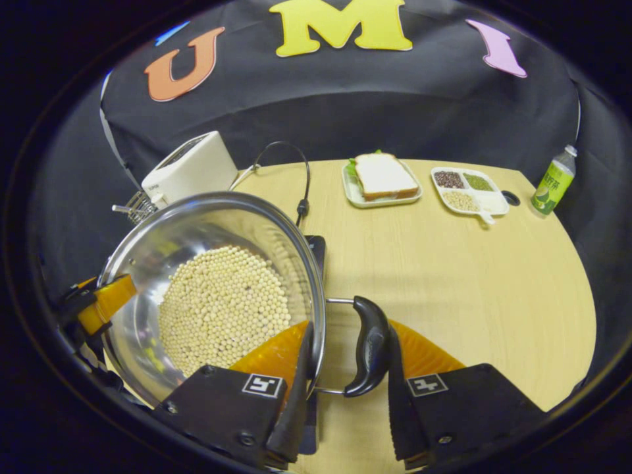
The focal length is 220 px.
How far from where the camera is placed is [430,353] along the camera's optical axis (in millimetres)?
79

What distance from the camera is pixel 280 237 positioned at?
0.575 feet

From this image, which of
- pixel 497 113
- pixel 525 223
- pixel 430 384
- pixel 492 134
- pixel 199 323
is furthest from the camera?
pixel 492 134

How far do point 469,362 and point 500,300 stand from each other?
11.7cm

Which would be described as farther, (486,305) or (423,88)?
(423,88)

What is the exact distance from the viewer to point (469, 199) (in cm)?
33.6

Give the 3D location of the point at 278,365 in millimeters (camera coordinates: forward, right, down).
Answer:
(82, -20, 67)

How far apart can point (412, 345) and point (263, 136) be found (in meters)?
0.64

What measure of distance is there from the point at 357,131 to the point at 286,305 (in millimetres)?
556

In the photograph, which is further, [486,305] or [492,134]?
[492,134]

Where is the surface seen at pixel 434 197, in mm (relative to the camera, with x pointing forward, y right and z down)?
(374, 237, -94)

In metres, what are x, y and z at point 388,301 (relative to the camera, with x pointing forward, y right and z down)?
(0.263, 0.097, 0.100)

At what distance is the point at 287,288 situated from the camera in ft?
0.63

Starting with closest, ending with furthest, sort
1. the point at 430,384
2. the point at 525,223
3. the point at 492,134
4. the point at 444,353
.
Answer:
the point at 430,384 < the point at 444,353 < the point at 525,223 < the point at 492,134

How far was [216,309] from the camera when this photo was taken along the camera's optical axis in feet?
0.64

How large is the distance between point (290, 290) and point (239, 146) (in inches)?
22.64

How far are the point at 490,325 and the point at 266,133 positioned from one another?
27.85 inches

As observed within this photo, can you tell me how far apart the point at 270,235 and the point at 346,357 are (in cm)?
18.9

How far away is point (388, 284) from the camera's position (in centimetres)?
27.9

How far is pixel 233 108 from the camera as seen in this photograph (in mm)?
461

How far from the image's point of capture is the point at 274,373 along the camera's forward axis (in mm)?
74

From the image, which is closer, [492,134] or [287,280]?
[287,280]

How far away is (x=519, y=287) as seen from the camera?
0.21 metres
